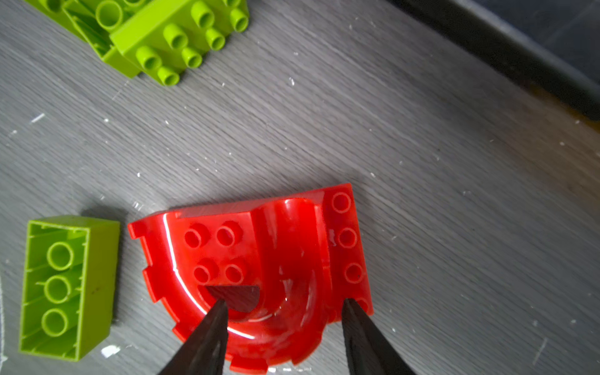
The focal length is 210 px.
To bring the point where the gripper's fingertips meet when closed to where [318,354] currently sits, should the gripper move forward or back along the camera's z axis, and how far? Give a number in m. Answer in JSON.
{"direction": "forward", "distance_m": 0.028}

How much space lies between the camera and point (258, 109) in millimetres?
122

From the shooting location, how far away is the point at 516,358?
11.9 centimetres

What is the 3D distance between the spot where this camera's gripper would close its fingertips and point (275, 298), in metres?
0.009

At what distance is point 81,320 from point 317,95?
166 mm

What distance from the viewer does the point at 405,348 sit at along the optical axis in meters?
0.122

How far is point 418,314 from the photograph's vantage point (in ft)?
0.397

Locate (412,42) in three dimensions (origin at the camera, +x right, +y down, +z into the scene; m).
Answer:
(0.068, -0.077, 0.118)

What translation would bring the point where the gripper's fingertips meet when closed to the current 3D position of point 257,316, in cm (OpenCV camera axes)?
(-1.6, 0.5, 0.3)

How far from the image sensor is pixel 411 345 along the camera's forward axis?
12.1 centimetres

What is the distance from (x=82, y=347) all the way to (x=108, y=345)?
2.5 centimetres

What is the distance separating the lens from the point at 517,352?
0.119 meters

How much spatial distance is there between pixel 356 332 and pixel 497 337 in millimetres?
107

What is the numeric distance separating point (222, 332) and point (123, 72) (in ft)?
0.433

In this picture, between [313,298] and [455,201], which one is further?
[455,201]

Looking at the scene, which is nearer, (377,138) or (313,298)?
(313,298)

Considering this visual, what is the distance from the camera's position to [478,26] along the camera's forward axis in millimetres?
88

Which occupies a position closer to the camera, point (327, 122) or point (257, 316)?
point (257, 316)

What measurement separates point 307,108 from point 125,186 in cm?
11.6

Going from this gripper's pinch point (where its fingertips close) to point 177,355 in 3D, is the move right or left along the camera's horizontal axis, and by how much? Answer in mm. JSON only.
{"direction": "left", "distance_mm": 35}

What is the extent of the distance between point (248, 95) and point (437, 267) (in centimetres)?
14.2

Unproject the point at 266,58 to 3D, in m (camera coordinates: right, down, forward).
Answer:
(-0.014, -0.070, 0.121)

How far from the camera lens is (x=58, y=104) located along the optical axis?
126 millimetres

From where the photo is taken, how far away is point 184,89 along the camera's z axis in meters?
0.123

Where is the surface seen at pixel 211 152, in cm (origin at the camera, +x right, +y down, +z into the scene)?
(-4.6, -2.0, 12.3)
